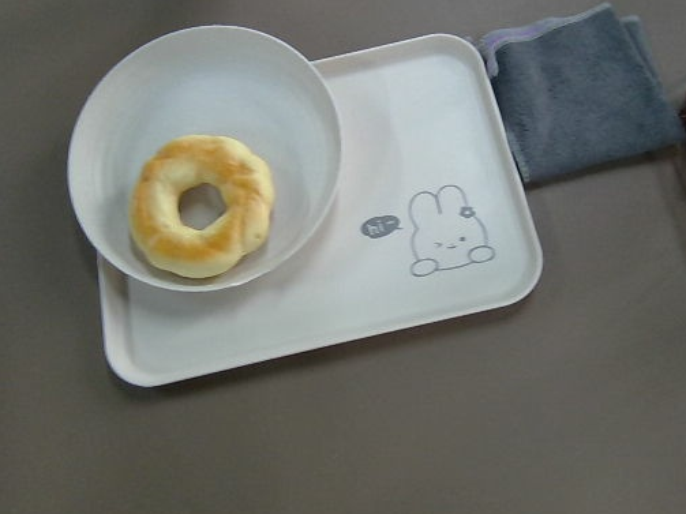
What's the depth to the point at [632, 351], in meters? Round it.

~0.41 meters

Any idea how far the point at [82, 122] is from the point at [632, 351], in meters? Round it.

~0.42 meters

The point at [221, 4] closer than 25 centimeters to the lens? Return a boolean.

false

